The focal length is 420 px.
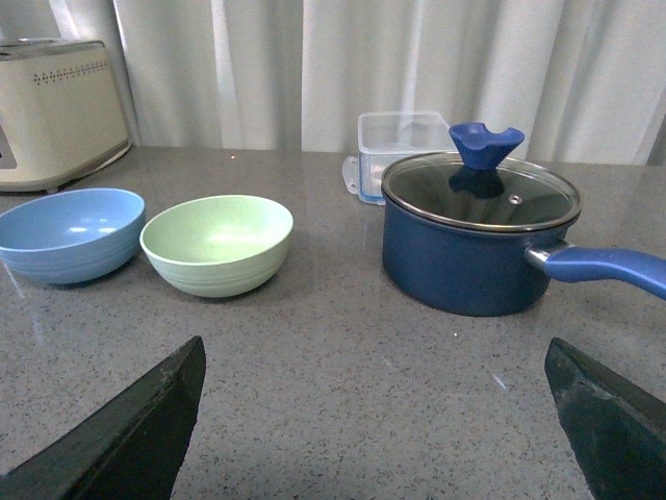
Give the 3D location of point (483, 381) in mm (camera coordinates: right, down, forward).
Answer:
(101, 85, 279)

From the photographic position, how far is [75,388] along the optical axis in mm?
277

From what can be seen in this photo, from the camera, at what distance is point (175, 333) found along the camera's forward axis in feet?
1.057

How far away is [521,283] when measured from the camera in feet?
1.042

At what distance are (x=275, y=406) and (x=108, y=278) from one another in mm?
228

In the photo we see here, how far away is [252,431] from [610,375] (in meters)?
0.210

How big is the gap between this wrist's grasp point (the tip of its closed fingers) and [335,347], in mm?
213

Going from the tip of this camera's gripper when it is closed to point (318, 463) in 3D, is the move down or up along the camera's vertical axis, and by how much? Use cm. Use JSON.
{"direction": "down", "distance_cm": 9.3}

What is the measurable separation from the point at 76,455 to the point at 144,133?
79.5 centimetres

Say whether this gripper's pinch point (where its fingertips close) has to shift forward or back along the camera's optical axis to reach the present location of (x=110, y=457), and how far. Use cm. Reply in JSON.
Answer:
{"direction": "back", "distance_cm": 3.6}

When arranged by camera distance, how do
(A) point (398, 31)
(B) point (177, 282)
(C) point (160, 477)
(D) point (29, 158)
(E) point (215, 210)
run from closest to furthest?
(C) point (160, 477), (B) point (177, 282), (E) point (215, 210), (D) point (29, 158), (A) point (398, 31)

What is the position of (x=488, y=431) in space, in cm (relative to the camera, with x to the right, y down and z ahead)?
(9.3, 10.5, 24.6)

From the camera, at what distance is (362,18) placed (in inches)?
24.51

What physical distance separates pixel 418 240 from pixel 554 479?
0.175 m

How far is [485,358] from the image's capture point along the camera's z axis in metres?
0.297

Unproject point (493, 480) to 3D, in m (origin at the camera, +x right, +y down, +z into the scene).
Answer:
(0.086, 0.121, 0.220)

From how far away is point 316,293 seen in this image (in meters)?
0.367

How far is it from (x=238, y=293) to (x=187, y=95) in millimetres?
512

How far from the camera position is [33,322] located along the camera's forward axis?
13.28 inches

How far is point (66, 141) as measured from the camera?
0.568 meters

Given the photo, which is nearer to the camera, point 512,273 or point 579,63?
point 512,273

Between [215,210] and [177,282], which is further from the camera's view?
[215,210]

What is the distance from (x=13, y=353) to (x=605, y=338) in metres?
0.450

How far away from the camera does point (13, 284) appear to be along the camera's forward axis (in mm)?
384

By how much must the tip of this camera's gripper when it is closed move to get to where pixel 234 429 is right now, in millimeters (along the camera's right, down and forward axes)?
(-67, 83, 148)

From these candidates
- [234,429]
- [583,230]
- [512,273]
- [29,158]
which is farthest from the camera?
[29,158]

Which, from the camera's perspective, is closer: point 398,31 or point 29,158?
point 29,158
